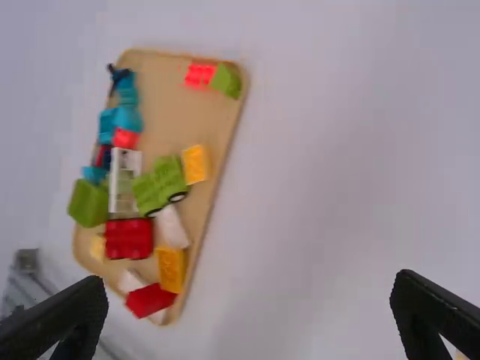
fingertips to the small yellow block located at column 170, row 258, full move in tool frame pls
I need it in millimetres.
left: 101; down: 187; forward: 233
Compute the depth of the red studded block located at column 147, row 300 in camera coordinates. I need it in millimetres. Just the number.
372
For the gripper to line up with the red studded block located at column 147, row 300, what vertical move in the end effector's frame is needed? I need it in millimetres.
down: 226
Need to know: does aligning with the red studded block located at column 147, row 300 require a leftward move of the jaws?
Yes.
